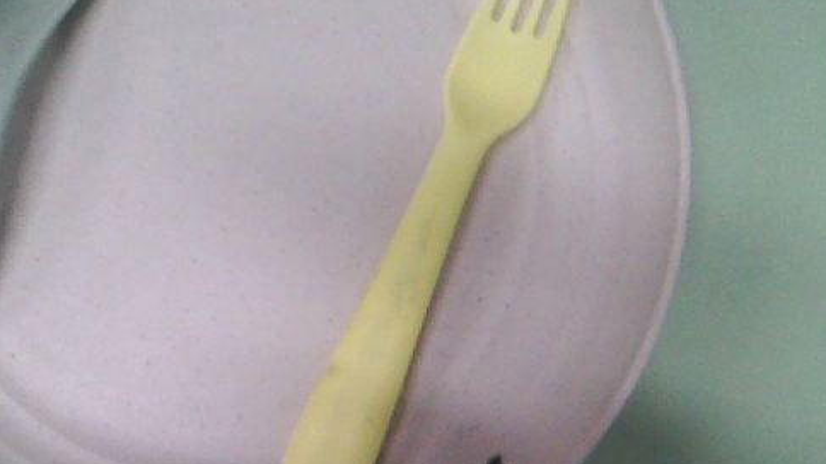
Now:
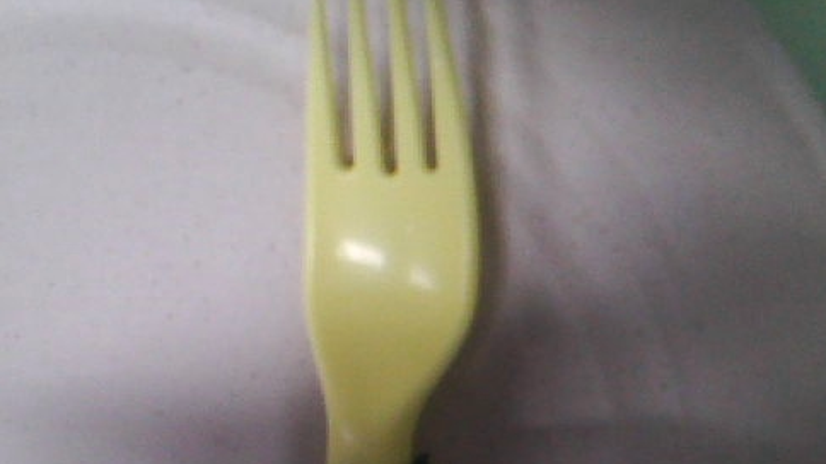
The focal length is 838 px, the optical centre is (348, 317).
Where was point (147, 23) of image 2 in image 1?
out of view
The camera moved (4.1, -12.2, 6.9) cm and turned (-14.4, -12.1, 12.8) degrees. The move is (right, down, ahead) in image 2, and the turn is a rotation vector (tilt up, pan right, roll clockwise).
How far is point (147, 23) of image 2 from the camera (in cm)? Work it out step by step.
In image 1: out of view, so can't triangulate
Depth ≈ 11.9 cm
